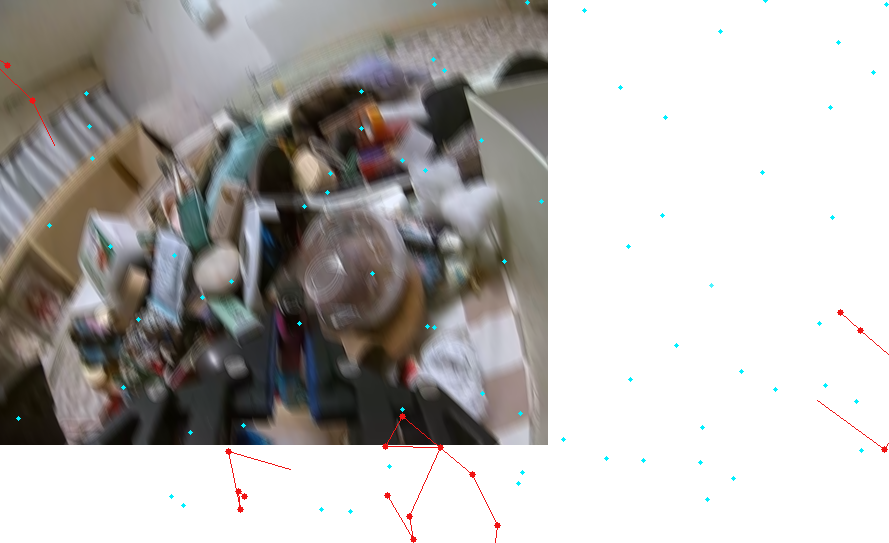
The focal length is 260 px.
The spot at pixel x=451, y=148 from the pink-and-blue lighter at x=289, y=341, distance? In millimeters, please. about 196 millimeters
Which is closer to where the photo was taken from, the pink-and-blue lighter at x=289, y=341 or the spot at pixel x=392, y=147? the pink-and-blue lighter at x=289, y=341
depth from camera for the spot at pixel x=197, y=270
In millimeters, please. about 230 millimeters
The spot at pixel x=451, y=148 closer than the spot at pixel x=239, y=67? yes
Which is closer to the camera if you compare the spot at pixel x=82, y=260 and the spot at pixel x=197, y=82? the spot at pixel x=82, y=260
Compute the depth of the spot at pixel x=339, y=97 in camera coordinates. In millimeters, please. about 337 millimeters
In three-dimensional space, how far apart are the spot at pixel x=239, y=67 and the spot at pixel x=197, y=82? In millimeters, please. about 238 millimeters
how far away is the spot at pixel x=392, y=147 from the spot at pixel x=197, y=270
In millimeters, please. about 245 millimeters
